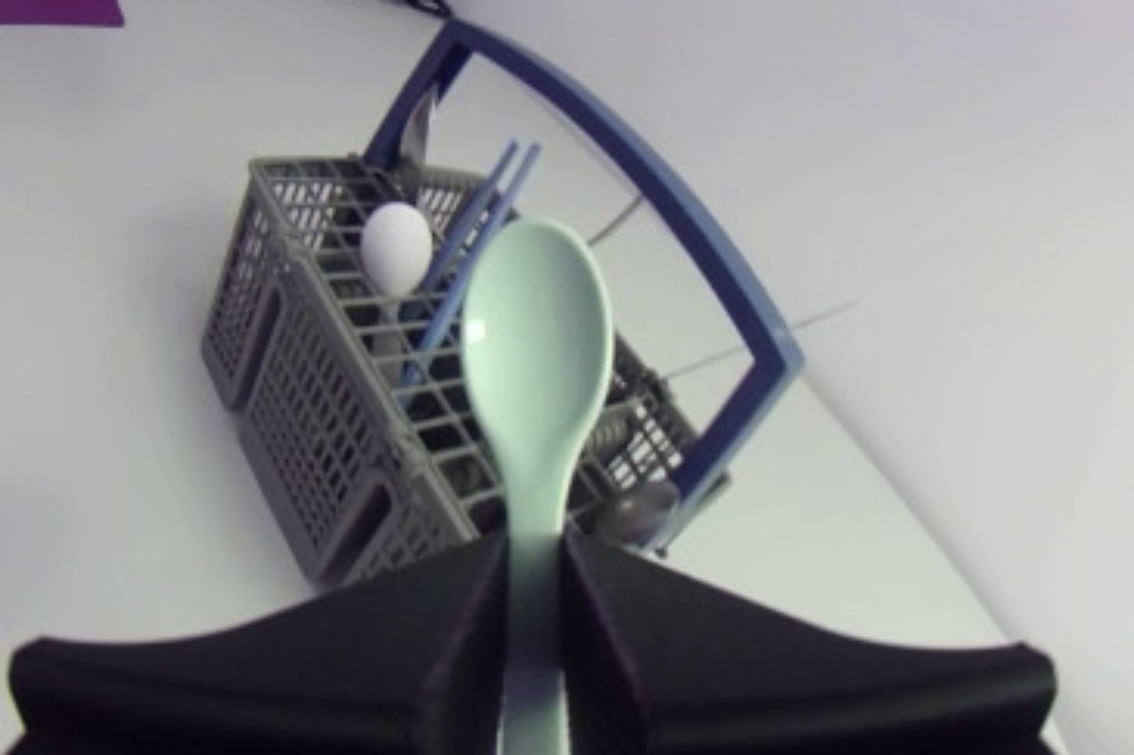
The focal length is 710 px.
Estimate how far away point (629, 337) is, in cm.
60.6
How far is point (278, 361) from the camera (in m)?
0.29
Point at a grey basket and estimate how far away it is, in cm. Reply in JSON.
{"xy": [340, 399], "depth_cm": 26.2}
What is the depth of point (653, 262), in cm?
74.8
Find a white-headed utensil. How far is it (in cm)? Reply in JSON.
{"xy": [393, 243], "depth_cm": 25.4}
